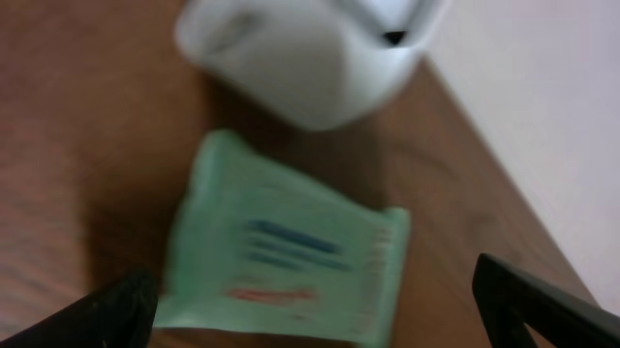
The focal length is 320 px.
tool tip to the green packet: 6.6 centimeters
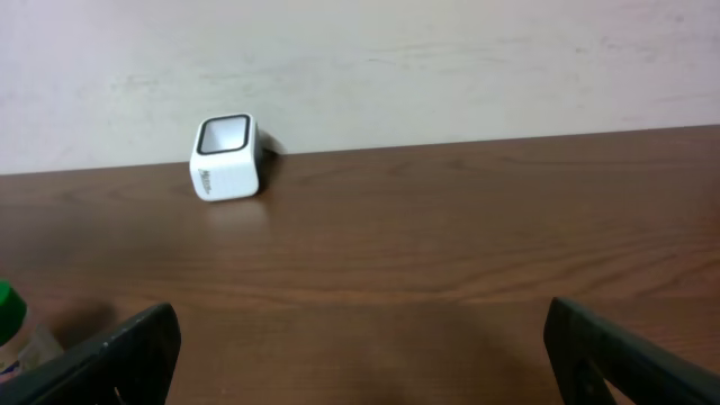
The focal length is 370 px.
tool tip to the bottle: 29.1 centimeters
